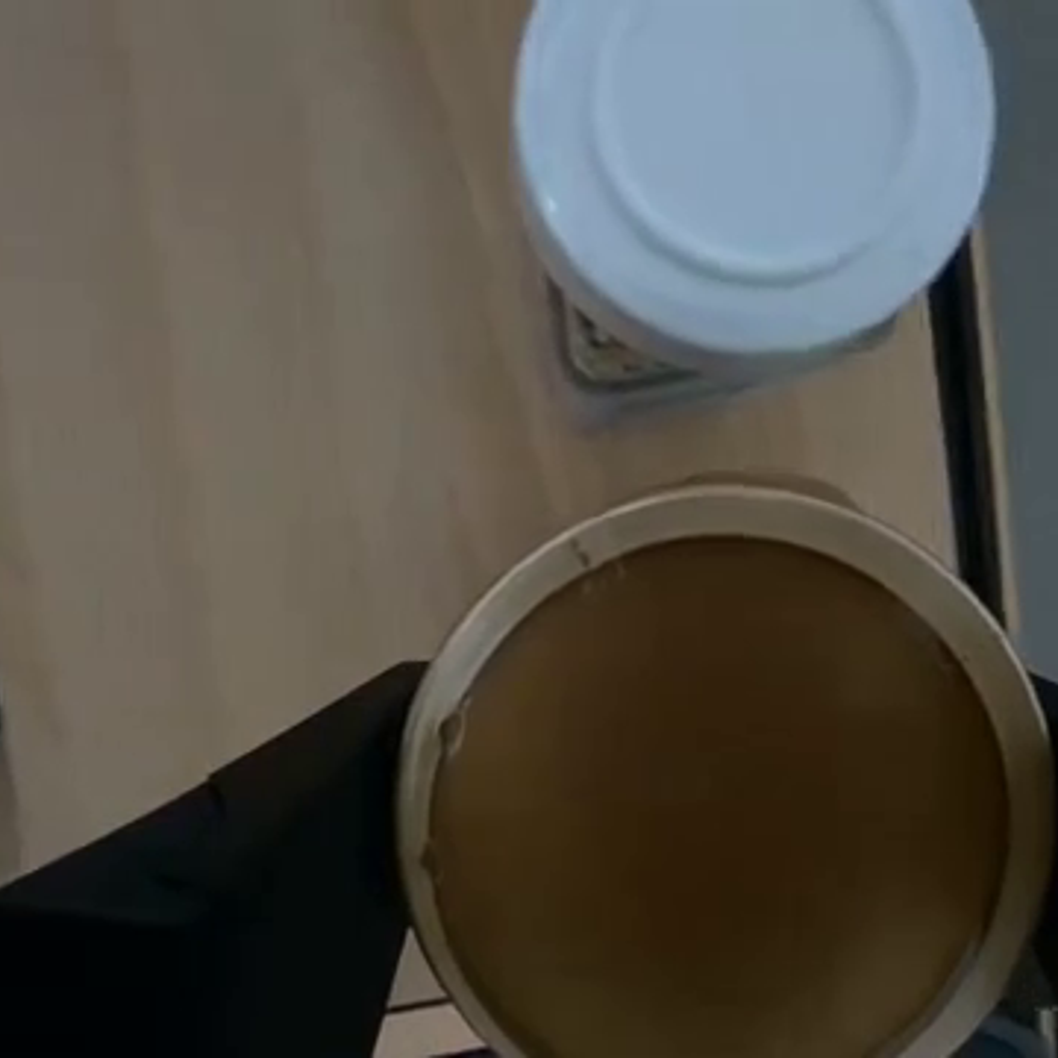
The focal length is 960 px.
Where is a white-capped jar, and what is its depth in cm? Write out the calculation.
Location: (750, 163)
Opposite edges: (524, 201), (980, 201)
Apparent span = 980 - 524 = 456 px
True span ≈ 4.2 cm
Distance = focal length × true span / apparent span = 960 × 4.2 / 456 = 8.8 cm
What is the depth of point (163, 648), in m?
0.190
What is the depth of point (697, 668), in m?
0.083
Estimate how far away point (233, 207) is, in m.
0.186
